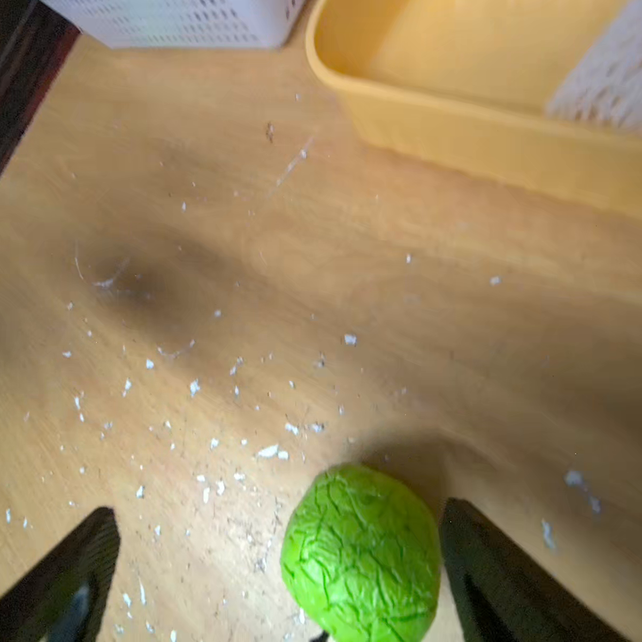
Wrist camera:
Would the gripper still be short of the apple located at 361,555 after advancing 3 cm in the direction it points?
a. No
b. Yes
a. No
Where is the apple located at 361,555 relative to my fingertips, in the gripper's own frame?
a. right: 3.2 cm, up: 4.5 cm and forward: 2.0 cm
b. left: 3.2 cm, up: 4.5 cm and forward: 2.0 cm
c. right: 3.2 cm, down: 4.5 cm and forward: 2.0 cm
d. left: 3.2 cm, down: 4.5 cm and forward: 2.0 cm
c. right: 3.2 cm, down: 4.5 cm and forward: 2.0 cm
